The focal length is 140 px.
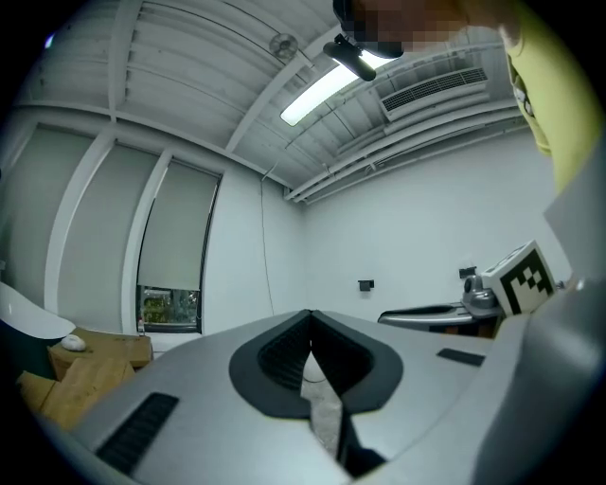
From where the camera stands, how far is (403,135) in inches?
45.07

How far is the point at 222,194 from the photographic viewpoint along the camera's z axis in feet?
5.384

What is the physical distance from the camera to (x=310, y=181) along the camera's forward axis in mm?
2014

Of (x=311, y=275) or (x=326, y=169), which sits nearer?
(x=326, y=169)

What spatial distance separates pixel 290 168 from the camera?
214.7 centimetres

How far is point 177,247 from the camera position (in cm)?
129.0

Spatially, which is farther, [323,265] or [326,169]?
[323,265]

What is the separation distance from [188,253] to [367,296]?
7.188 feet

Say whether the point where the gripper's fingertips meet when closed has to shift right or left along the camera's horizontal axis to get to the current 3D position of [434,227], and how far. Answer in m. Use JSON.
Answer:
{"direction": "right", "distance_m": 1.413}

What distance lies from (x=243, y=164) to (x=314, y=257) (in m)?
1.759

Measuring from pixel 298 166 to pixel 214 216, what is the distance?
1.454 metres

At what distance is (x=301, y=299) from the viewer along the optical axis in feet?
7.271

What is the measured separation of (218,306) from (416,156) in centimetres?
298.5

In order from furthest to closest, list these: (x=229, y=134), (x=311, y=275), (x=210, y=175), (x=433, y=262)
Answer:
(x=311, y=275) → (x=210, y=175) → (x=229, y=134) → (x=433, y=262)

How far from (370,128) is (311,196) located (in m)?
1.444

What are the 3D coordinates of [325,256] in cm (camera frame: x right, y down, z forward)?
(30.8, 21.7, 217.4)

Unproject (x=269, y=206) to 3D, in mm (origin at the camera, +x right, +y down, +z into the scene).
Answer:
(-552, -544, 2145)

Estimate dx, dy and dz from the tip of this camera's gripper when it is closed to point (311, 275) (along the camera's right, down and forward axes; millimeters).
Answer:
(103, 481, 2166)

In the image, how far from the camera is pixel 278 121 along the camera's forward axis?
54.17 inches

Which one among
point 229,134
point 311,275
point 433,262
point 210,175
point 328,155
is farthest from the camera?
point 311,275

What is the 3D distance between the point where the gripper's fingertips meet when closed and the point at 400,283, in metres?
1.745

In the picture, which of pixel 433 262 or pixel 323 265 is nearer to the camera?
pixel 433 262

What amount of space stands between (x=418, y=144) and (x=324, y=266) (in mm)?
2132

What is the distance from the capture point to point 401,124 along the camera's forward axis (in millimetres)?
1101

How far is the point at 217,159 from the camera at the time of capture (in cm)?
160.7

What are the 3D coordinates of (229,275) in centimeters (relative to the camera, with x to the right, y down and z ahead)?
(-87.4, 38.4, 152.9)

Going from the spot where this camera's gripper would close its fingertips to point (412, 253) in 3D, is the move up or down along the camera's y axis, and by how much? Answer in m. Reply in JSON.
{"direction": "down", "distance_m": 0.073}
